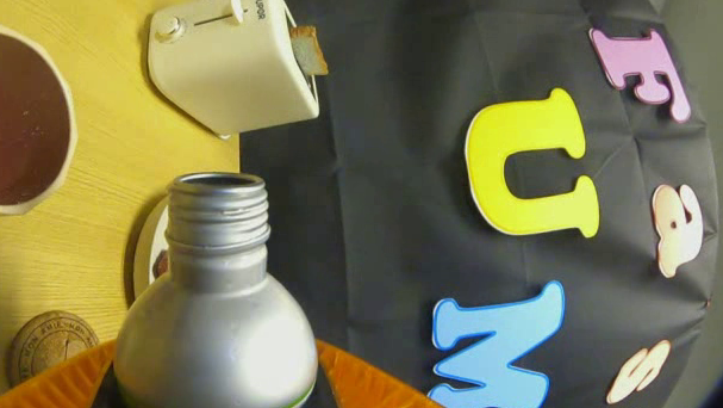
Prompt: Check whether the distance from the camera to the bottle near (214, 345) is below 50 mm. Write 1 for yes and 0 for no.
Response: 0

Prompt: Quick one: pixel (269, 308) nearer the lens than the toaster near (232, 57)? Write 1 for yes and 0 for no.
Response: 1

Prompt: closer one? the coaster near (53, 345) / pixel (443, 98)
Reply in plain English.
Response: Between the coaster near (53, 345) and pixel (443, 98), the one closer to the camera is the coaster near (53, 345).

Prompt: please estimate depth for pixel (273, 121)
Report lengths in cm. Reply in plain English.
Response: Pixel (273, 121) lies at roughly 50.0 cm from the camera.

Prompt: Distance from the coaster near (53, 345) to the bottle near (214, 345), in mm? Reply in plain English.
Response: The straight-line distance between the bottle near (214, 345) and the coaster near (53, 345) is 201 mm.

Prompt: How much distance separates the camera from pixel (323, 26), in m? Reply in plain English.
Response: From the viewpoint of this photo, pixel (323, 26) is 0.779 m away.

